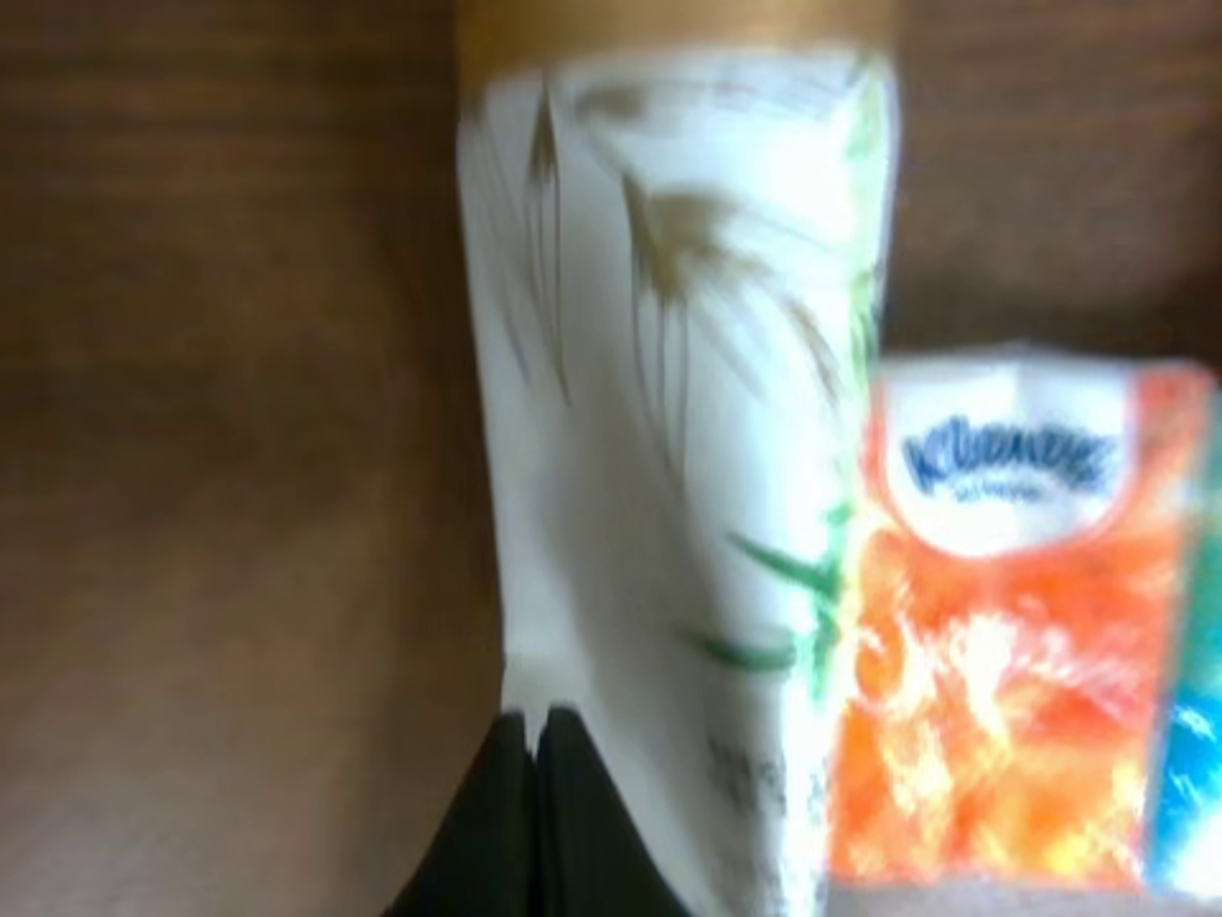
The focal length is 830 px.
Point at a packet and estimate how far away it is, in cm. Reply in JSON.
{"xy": [1037, 447], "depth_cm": 11.2}
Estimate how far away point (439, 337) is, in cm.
13.0
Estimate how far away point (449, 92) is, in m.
0.125
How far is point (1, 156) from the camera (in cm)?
12.3
